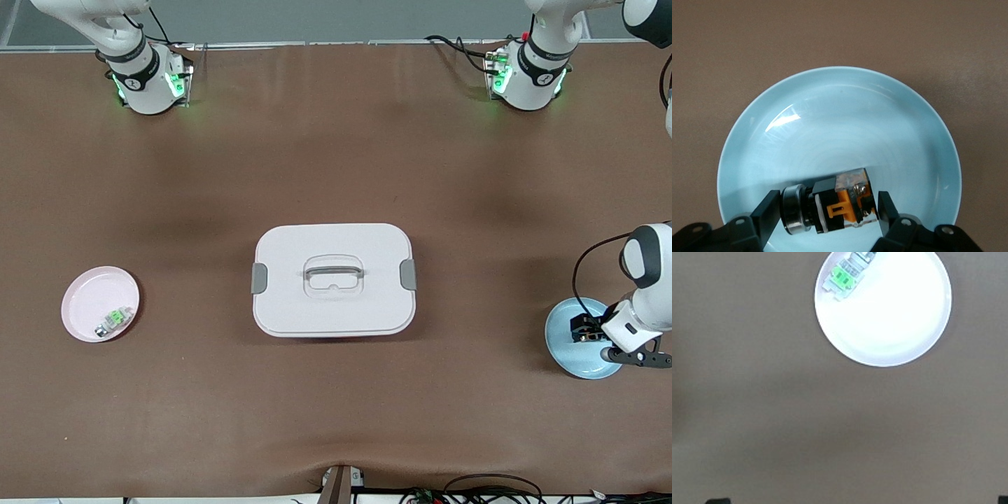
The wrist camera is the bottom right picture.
In the real scene, the surface at (798, 298) and the pink plate located at (894, 323) are separated by 13.8 centimetres, point to point.
From the surface at (684, 499) to the surface at (712, 440) it is 10.2 centimetres.
The surface at (798, 298) appears at a camera distance of 63.0 centimetres.
Straight-line distance, the surface at (803, 483) to the surface at (853, 447): 9.2 centimetres.
From the lens, the pink plate located at (894, 323) is about 61.4 centimetres away.
The surface at (803, 483) sits 67.9 centimetres from the camera.
The distance from the camera to the surface at (712, 440) is 68.6 centimetres.
